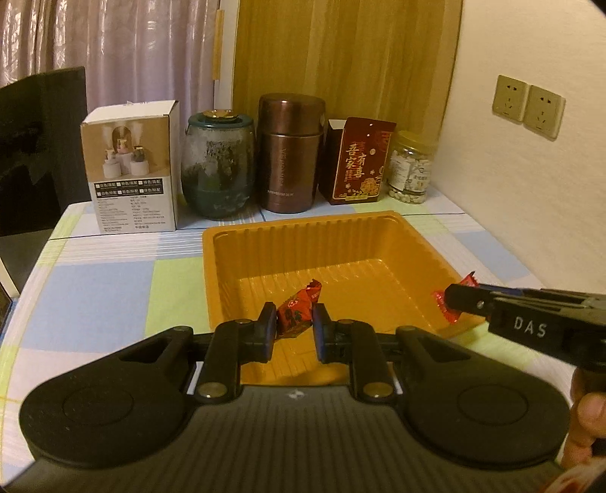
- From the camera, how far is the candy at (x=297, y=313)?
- 0.149 m
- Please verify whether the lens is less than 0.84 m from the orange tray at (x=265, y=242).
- yep
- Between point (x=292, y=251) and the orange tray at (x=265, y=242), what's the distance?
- 0.037 m
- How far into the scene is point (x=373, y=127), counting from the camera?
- 0.456 m
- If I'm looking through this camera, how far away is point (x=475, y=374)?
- 0.057 m
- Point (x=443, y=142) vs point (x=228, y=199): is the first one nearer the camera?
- nope
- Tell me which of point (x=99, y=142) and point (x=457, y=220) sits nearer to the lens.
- point (x=99, y=142)
